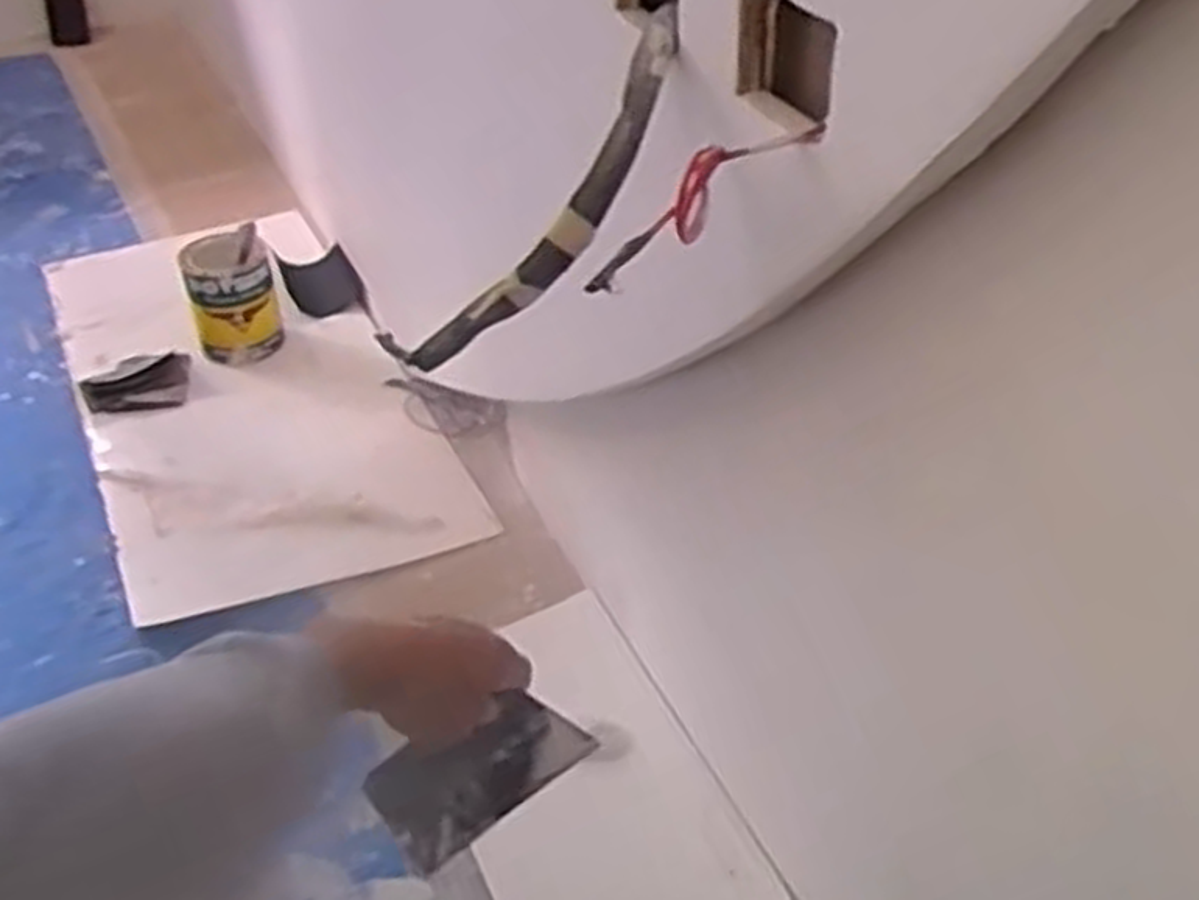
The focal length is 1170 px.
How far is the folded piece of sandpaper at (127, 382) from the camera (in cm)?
145.8
